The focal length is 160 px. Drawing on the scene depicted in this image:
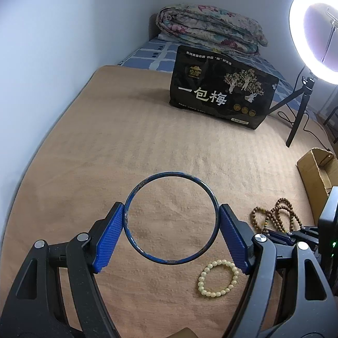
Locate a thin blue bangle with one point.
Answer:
(171, 174)

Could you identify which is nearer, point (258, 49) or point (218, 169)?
point (218, 169)

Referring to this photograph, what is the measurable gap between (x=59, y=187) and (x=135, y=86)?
0.325 metres

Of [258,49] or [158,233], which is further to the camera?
[258,49]

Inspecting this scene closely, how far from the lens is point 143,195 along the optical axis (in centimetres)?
23.6

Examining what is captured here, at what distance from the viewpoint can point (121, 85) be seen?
0.389m

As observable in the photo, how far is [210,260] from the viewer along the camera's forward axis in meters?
0.195

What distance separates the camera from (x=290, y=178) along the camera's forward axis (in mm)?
289

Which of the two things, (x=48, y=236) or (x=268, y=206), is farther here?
(x=268, y=206)

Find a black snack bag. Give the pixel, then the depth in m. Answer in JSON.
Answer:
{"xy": [222, 96], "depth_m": 0.319}

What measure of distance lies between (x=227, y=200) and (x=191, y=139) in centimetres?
13.6

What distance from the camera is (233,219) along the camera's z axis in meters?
0.090

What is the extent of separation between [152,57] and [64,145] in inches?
22.18

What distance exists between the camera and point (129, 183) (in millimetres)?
243

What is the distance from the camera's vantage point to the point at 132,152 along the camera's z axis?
0.901ft

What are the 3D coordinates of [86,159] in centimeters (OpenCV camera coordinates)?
(-14.4, -1.5, 25.4)

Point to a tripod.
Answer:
[326, 44]

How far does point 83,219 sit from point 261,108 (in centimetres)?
41.3

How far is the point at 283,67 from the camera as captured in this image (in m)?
1.112

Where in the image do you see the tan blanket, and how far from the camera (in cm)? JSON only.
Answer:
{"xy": [143, 135], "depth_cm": 29.8}

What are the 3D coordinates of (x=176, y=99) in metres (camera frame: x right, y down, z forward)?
(0.017, -0.163, 0.350)
